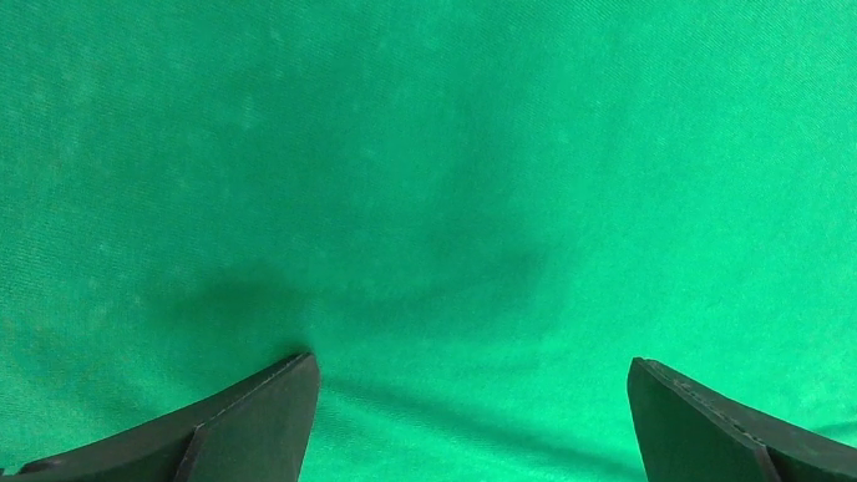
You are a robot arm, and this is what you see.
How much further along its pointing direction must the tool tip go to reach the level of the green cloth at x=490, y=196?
1.6 inches
